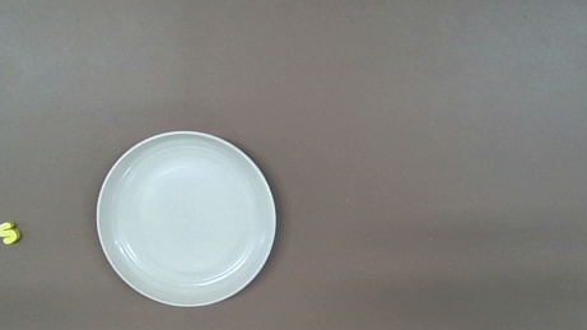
Q: teleop here, will the beige plate at [187, 218] fit between the pads at 12 centimetres open? True or false?
A: false
Q: Along the viewing direction, how far away is the beige plate at [187, 218]? (in cm)
A: 56.4
